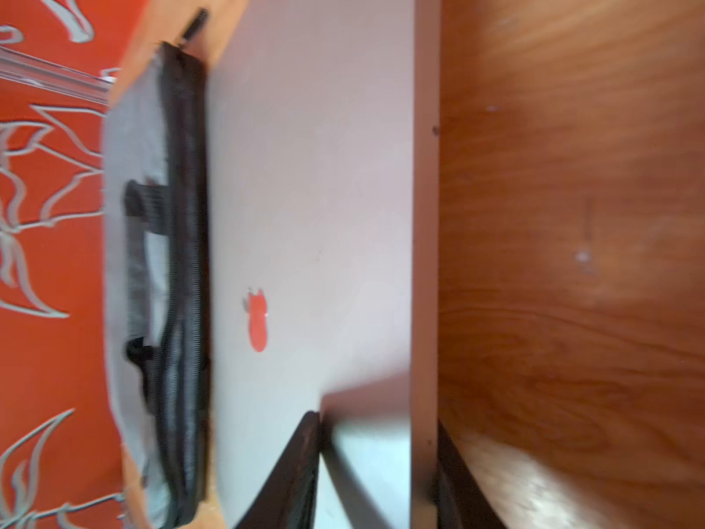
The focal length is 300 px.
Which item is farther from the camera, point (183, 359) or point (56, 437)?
point (56, 437)

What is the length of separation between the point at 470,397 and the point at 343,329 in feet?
0.173

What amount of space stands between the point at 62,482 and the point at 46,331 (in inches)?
10.51

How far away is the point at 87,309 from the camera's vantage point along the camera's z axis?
2.045ft

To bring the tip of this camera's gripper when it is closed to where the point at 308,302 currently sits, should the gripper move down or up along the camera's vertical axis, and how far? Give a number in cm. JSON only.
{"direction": "up", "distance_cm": 3.7}

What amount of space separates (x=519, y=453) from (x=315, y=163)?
0.367ft

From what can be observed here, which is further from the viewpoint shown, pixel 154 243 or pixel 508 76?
pixel 154 243

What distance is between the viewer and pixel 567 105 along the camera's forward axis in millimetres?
80

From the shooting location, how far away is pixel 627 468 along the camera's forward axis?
0.074 meters

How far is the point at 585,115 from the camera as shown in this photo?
0.252 ft

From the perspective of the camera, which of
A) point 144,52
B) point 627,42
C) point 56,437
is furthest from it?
point 56,437

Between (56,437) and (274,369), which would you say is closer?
(274,369)

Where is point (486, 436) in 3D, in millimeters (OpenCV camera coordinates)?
(47, 56, 101)

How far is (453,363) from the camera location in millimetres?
108

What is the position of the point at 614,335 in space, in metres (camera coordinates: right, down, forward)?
(0.070, 0.018, 0.075)

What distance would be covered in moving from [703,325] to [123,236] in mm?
390

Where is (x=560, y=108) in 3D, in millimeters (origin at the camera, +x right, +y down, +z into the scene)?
(60, -42, 81)

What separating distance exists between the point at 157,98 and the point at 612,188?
30.7 centimetres

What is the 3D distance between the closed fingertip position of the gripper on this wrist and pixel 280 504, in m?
0.039

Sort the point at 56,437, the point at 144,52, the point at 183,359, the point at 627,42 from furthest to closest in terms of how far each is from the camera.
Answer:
the point at 56,437
the point at 144,52
the point at 183,359
the point at 627,42

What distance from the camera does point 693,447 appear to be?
65mm

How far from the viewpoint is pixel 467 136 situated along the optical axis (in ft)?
0.328

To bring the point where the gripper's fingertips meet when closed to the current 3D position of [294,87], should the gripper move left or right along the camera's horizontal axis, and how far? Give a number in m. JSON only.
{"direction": "left", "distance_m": 0.029}

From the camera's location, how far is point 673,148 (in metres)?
0.065

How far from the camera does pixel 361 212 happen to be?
8.4 cm

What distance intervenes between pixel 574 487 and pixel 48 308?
0.803 metres

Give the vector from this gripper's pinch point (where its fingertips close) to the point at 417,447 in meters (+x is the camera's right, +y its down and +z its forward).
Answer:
(0.009, -0.008, -0.024)
